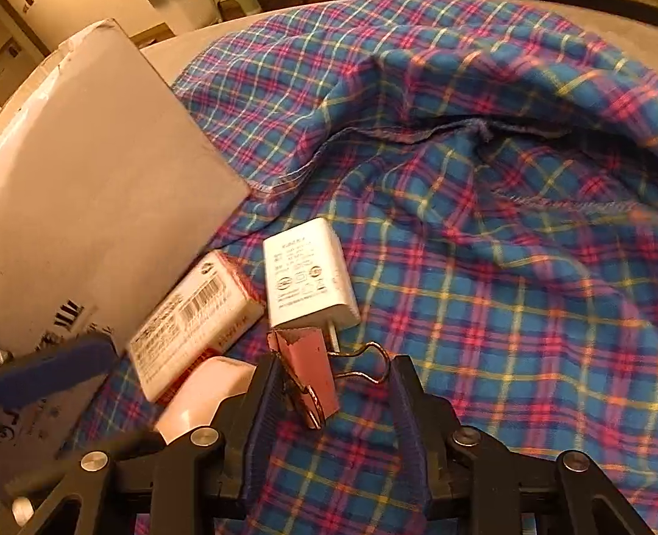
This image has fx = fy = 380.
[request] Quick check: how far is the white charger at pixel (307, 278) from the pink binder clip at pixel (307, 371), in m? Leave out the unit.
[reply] 0.033
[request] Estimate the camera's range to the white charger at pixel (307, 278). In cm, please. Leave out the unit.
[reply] 13.4
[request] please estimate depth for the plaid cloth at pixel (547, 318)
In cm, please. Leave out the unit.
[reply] 11.2
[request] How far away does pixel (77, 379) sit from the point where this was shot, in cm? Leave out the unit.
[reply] 11.7
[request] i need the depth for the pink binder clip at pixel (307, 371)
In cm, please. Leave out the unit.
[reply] 12.1
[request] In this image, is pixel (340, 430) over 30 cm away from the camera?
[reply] no
